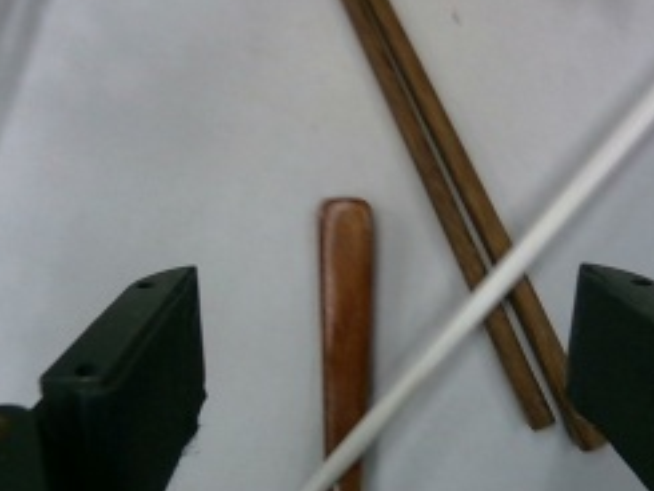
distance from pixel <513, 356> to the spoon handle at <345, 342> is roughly 4.6cm
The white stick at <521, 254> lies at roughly 16.1cm from the camera.
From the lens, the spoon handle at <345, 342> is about 16.1cm away.
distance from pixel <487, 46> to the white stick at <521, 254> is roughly 6.2cm
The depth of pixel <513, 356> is 15.4cm.
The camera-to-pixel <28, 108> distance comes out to 18.9cm.
